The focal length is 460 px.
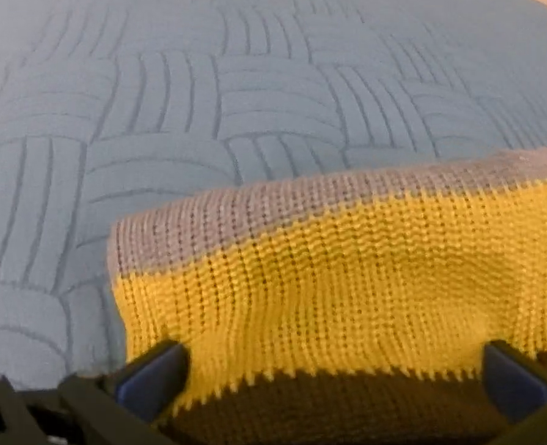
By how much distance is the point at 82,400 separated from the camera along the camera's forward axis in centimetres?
8.6

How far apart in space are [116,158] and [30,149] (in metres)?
0.052

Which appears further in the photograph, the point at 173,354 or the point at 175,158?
the point at 175,158

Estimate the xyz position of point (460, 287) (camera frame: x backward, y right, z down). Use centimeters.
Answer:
(-14.3, 6.3, 2.2)

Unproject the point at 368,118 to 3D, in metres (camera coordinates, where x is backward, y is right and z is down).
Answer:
(-0.290, 0.062, -0.070)

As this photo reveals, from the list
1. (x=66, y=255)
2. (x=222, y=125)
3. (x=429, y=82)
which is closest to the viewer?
(x=66, y=255)

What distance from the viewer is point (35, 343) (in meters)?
0.155

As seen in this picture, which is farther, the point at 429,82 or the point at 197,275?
the point at 429,82

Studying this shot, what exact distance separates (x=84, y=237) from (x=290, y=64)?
0.197 m

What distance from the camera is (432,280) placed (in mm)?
144

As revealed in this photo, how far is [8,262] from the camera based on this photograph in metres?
0.175

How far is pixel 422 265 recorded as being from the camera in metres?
0.144

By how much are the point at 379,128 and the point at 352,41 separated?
120 mm

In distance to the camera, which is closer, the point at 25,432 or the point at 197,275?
the point at 25,432

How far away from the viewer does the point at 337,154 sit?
0.259 metres

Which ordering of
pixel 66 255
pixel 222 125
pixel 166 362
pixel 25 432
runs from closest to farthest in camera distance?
pixel 25 432 → pixel 166 362 → pixel 66 255 → pixel 222 125

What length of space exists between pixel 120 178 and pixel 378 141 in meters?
0.157

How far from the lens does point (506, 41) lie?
0.489m

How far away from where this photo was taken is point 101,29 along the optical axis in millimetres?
310

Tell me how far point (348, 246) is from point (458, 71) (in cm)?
31.2

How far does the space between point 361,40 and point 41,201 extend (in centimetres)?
29.5

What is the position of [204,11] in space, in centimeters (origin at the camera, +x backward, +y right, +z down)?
(-35.1, -6.3, -17.7)

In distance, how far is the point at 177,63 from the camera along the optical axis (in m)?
0.289
